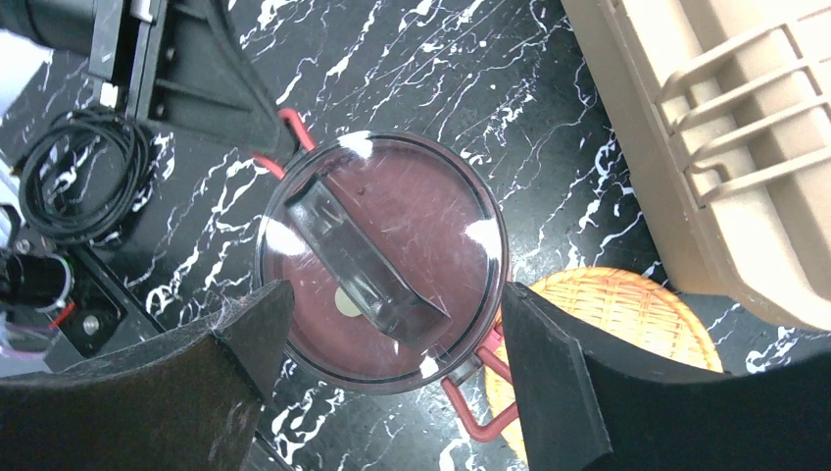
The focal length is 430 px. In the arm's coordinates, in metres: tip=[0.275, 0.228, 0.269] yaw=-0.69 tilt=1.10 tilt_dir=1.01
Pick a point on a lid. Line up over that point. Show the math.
Lid: at (382, 230)
Going straight down, the gripper lands at: (424, 299)
Error right in the picture ≈ -0.029 m
Error up in the picture ≈ 0.041 m
Picture right, in the arm's axes = (cos(yaw), sin(yaw)) = (cos(-0.69), sin(-0.69)) = (0.771, -0.637)
Picture up, in the arm's axes = (-sin(yaw), cos(yaw)) = (0.637, 0.771)
Move = error right · picture right + error up · picture up = -0.029 · (0.771, -0.637) + 0.041 · (0.637, 0.771) = (0.004, 0.050) m
Target = tip + move = (0.275, 0.228) + (0.004, 0.050) = (0.279, 0.278) m
Length of the move = √(0.004² + 0.050²) = 0.050 m
Lined up before moving (within 0.02 m)? 0.050 ≥ 0.02, so no
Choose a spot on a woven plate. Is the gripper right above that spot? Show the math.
Woven plate: at (612, 298)
Going straight down, the gripper lands at: (424, 299)
Error right in the picture ≈ 0.117 m
Error up in the picture ≈ 0.010 m
Picture right, in the arm's axes = (cos(yaw), sin(yaw)) = (cos(-0.69), sin(-0.69)) = (0.771, -0.637)
Picture up, in the arm's axes = (-sin(yaw), cos(yaw)) = (0.637, 0.771)
Move = error right · picture right + error up · picture up = 0.117 · (0.771, -0.637) + 0.010 · (0.637, 0.771) = (0.097, -0.067) m
Target = tip + move = (0.275, 0.228) + (0.097, -0.067) = (0.372, 0.161) m
Length of the move = √(0.097² + (-0.067)²) = 0.118 m
Lined up (within 0.02 m)? 0.118 ≥ 0.02, so no
